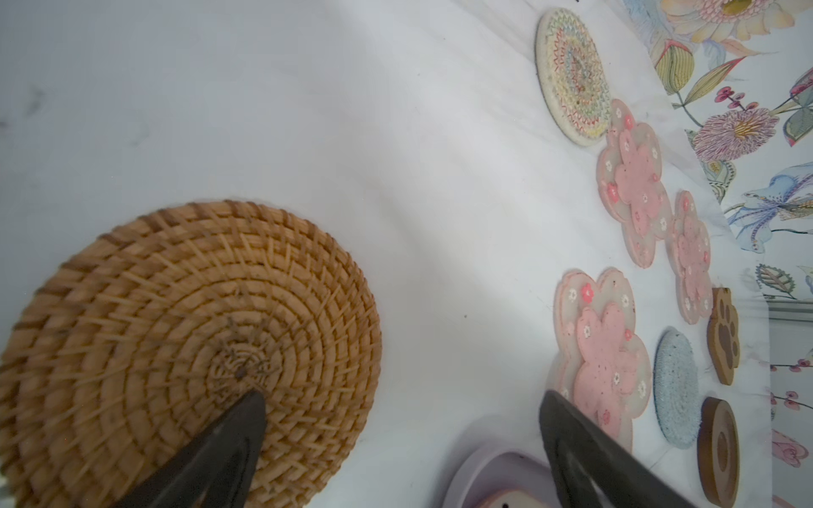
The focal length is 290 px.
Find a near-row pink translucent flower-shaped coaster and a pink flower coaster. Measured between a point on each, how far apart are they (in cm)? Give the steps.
Near-row pink translucent flower-shaped coaster: at (690, 246), depth: about 36.0 cm
Pink flower coaster: at (631, 168), depth: about 28.5 cm
Offset in the image plane: about 15.4 cm
Depth offset = 36.0 - 28.5 = 7.5 cm
Total distance = sqrt(offset in the image plane^2 + depth offset^2) = sqrt(15.4^2 + 7.5^2) = 17.1 cm
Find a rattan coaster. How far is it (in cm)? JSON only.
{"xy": [216, 300], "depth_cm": 9.6}
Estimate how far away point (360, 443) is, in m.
0.121
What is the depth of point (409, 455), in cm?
13.2
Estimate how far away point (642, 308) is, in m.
0.274
